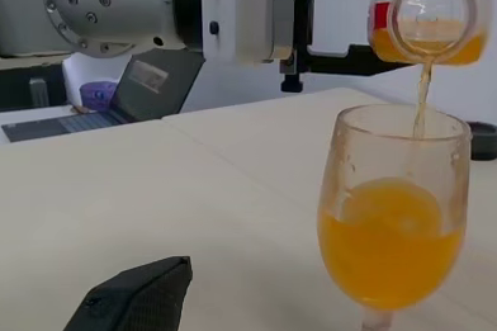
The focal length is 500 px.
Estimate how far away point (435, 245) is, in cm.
22.3
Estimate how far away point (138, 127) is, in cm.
74.0
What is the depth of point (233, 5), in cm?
22.5
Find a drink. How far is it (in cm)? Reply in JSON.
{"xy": [388, 250], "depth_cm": 22.0}
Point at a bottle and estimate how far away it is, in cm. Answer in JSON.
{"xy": [411, 24], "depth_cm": 23.2}
